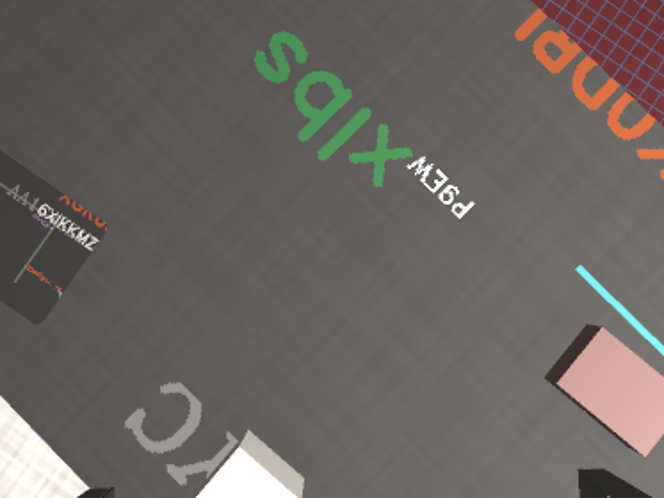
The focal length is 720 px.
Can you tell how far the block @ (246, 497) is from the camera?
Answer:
286 mm.
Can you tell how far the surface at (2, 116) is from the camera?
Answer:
324 mm.
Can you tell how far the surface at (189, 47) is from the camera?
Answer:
325 mm.
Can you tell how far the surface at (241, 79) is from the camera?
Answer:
325 mm.
